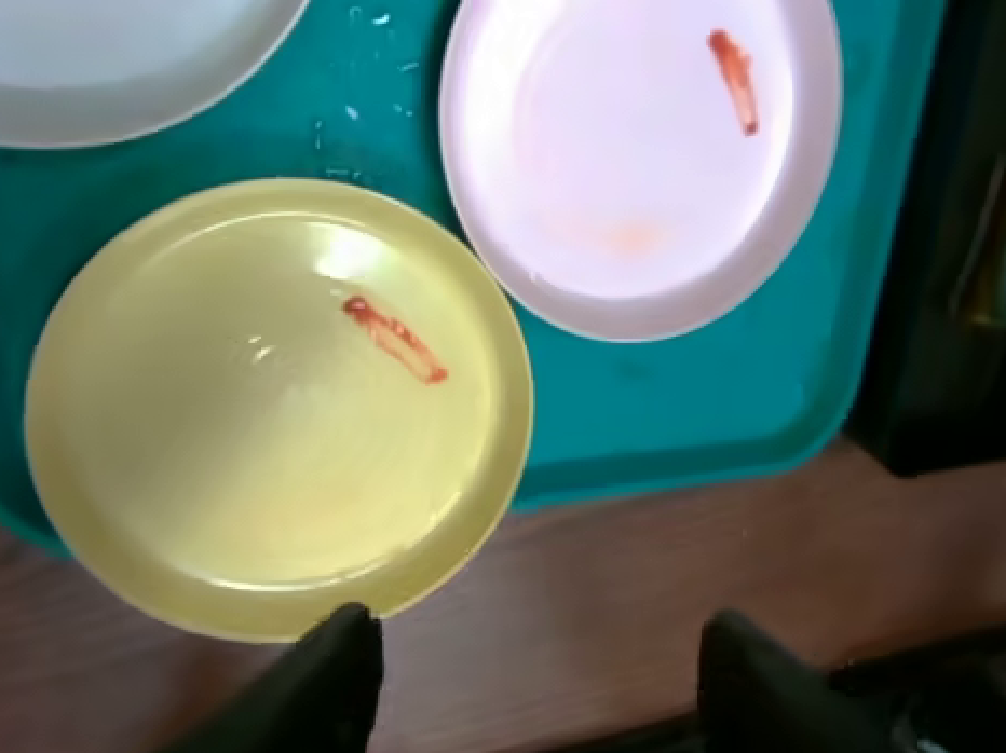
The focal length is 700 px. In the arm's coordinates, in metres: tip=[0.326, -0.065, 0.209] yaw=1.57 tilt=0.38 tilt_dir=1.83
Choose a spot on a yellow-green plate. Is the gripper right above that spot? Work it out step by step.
Yellow-green plate: pixel (281, 411)
Going straight down, the gripper lands at: (348, 296)
Error right in the image ≈ -0.030 m
Error up in the image ≈ -0.045 m
Image right, in the arm's axes = (cos(yaw), sin(yaw)) = (cos(1.57), sin(1.57)) = (0.001, 1.000)
Image up, in the arm's axes = (-sin(yaw), cos(yaw)) = (-1.000, 0.001)
Move = error right * image right + error up * image up = -0.030 * (0.001, 1.000) + (-0.045) * (-1.000, 0.001) = (0.045, -0.030) m
Goal = tip + move = (0.326, -0.065) + (0.045, -0.030) = (0.371, -0.095) m
Distance to move = sqrt(0.045^2 + (-0.030)^2) = 0.054 m
Lined up (within 0.02 m)? 0.054 >= 0.02, so no
